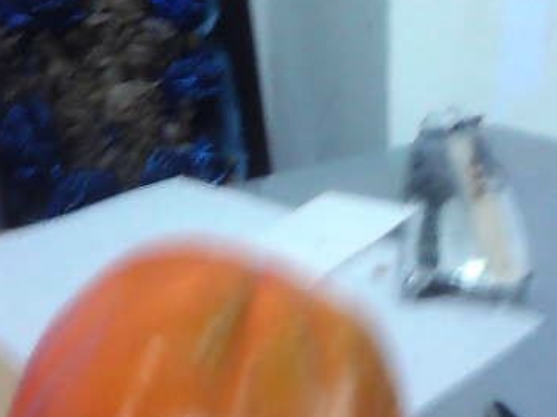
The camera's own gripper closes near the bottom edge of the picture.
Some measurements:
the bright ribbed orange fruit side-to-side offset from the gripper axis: Left: 0.4 centimetres.
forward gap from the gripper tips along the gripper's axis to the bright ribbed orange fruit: 1.3 centimetres.
